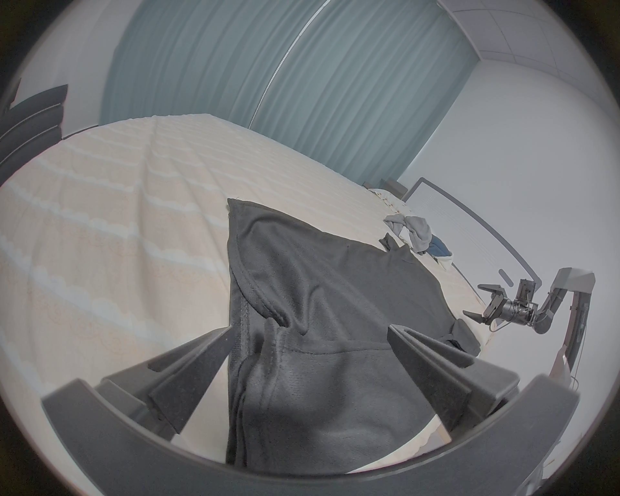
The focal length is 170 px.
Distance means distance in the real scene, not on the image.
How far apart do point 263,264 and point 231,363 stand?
0.100 m

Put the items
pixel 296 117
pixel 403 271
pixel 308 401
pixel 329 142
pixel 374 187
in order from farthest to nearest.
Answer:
pixel 374 187, pixel 329 142, pixel 296 117, pixel 403 271, pixel 308 401

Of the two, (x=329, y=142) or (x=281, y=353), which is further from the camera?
(x=329, y=142)

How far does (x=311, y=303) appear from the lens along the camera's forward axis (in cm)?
16.8

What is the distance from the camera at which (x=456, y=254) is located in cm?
112.0

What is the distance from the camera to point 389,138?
4.852 ft

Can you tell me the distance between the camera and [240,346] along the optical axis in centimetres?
10.8

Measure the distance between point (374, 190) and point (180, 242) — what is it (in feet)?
5.471

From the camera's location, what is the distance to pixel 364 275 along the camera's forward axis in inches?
10.38

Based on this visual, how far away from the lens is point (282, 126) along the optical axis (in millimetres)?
1230

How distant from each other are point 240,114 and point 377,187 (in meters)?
1.636

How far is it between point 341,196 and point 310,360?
0.645m

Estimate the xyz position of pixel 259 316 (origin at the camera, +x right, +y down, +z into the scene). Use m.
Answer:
(-0.042, 0.058, 0.133)

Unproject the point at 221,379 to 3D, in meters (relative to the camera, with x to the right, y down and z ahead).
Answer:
(-0.059, 0.089, 0.087)

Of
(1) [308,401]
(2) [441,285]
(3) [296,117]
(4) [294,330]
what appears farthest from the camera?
(3) [296,117]

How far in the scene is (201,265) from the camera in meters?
0.141

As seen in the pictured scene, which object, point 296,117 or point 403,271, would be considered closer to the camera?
point 403,271

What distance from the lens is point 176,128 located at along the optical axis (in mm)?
376

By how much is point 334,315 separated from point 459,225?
5.355ft

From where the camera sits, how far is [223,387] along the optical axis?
0.275 feet

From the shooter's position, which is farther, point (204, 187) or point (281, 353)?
point (204, 187)

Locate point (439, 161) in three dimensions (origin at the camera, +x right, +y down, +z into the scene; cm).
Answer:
(139.5, -91.9, 138.0)

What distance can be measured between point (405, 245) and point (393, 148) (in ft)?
5.327
